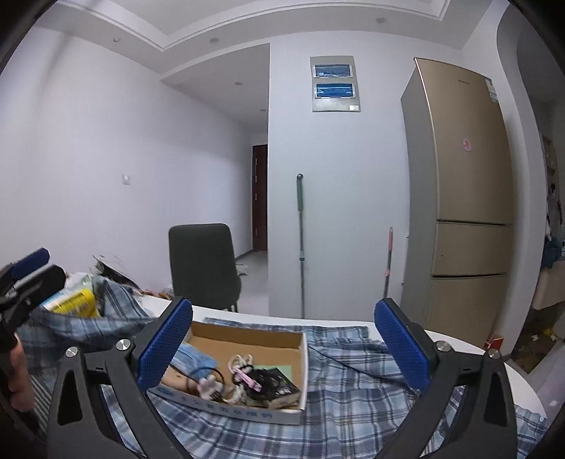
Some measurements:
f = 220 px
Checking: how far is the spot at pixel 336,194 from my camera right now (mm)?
Maybe 1341 mm.
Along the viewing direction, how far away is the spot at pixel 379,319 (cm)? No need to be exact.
Its depth is about 10 cm.
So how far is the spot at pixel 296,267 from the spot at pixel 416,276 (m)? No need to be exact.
Straight line: 0.79 m.
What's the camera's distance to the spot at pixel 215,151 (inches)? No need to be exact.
Somewhere near 116 in.
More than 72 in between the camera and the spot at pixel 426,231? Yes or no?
no
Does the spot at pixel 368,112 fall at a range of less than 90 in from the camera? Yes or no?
yes
